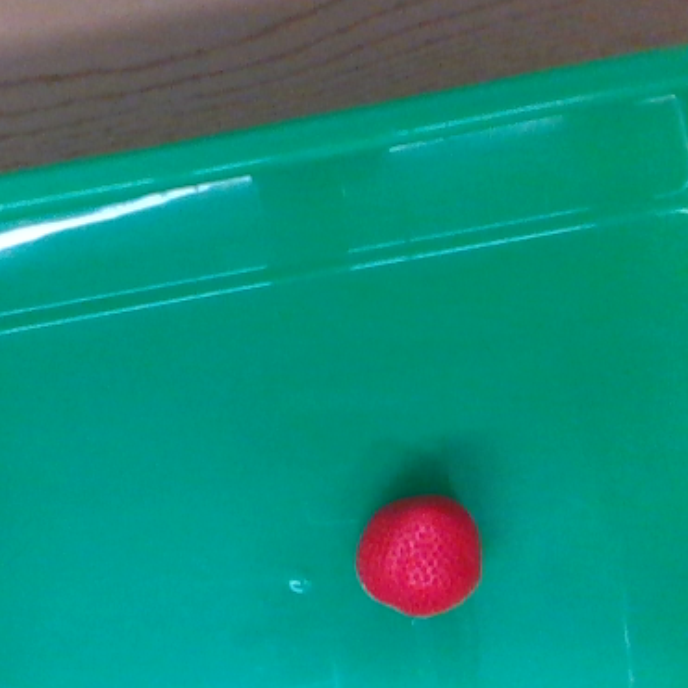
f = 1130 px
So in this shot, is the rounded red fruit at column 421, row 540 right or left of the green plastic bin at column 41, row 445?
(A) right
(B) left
A
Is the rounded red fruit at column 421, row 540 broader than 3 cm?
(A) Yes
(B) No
A
